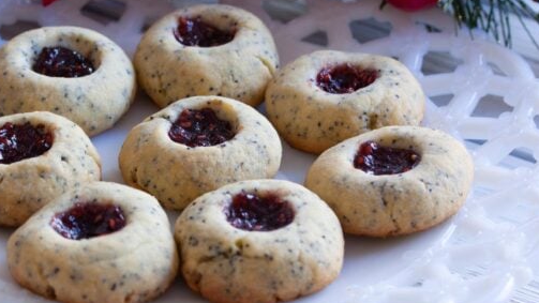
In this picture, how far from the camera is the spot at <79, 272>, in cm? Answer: About 52.0 centimetres.
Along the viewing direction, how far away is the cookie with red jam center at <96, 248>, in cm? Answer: I'd estimate 52.4 centimetres.
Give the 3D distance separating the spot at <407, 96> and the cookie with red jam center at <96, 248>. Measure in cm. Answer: The distance is about 15.3 centimetres.
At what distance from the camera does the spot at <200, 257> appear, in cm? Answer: The depth is 52.9 centimetres.
